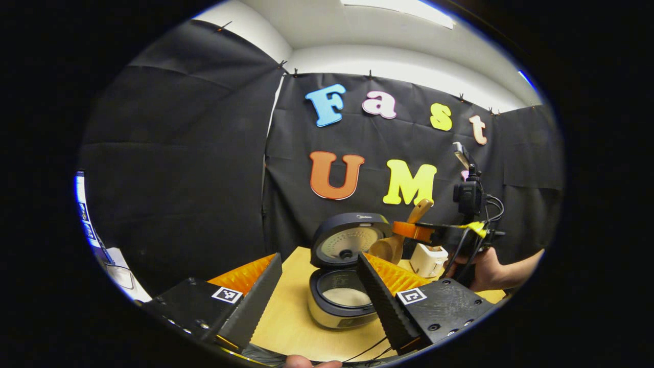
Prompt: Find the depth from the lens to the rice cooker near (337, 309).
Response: The camera is 10.9 inches from the rice cooker near (337, 309).

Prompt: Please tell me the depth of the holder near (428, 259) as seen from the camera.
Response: It's about 21.7 inches away.

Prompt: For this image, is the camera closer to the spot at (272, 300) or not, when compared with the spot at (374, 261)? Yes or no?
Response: No.

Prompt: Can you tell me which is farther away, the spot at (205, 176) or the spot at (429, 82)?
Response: The more distant is the spot at (429, 82).

